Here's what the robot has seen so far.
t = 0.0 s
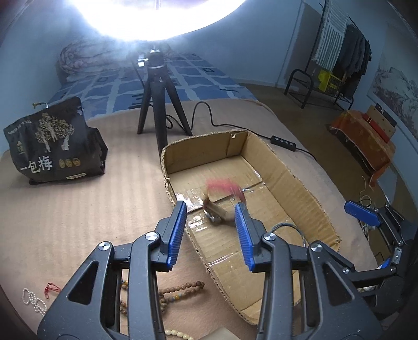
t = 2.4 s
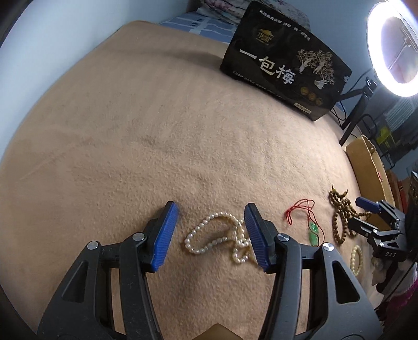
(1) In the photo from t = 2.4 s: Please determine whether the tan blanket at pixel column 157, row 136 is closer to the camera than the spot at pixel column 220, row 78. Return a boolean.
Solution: true
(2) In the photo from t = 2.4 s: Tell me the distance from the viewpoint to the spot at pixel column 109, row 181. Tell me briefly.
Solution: About 11.2 cm from the camera.
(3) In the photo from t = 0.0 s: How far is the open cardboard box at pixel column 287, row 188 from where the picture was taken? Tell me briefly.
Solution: Approximately 23.8 cm.
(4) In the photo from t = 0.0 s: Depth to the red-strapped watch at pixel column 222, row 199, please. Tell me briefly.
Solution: Approximately 24.8 cm.
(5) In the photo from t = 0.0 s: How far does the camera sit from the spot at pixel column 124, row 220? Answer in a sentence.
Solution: It's about 20.4 cm away.
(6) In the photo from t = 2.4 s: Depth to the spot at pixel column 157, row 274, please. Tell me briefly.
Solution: About 9.2 cm from the camera.
